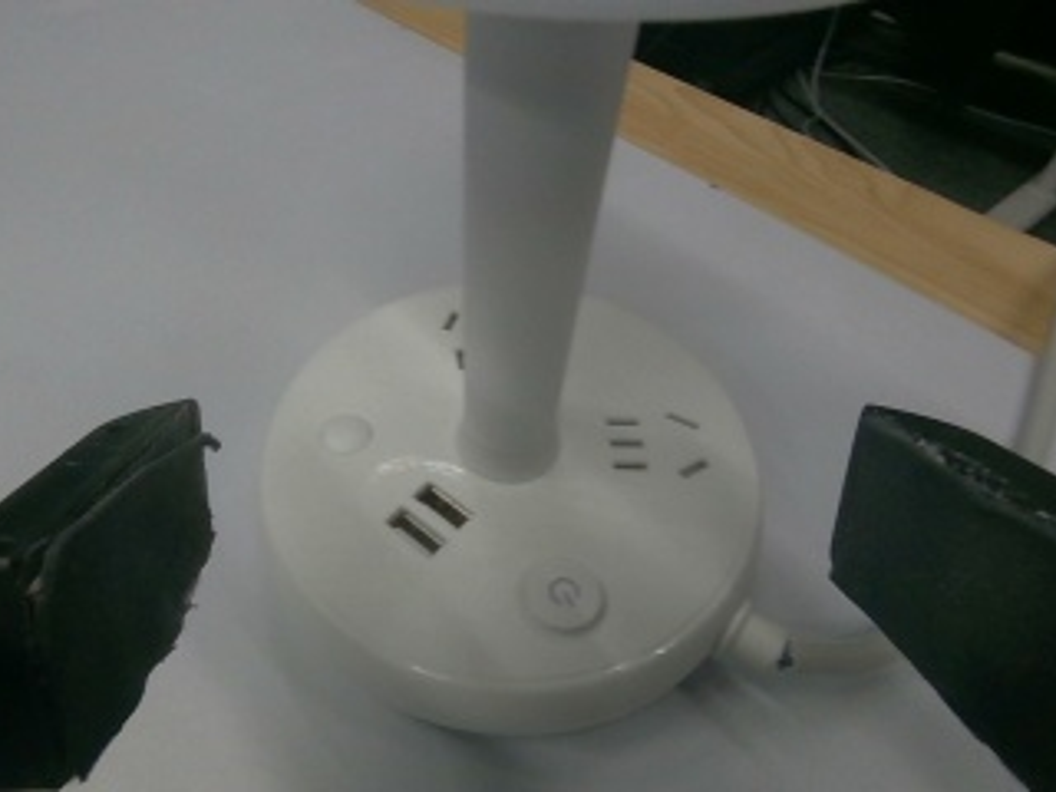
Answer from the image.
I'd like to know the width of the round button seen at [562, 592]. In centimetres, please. 1.6cm
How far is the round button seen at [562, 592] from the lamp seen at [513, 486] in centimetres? 2.6cm
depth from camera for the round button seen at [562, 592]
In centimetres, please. 14.3cm
